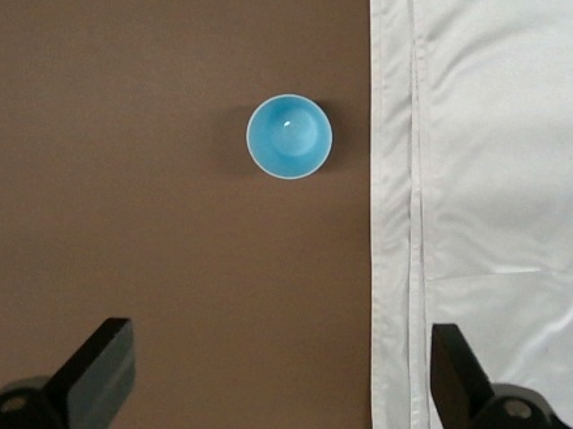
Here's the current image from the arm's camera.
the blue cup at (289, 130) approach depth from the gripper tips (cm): 37.5
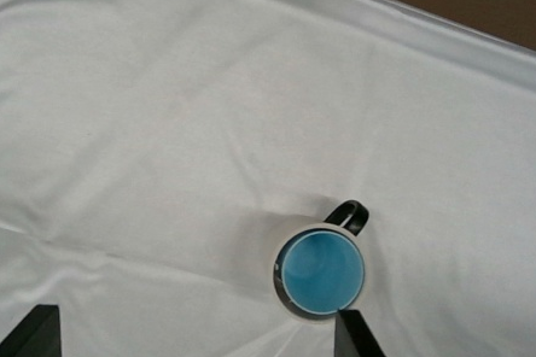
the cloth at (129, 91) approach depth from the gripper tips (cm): 34.5
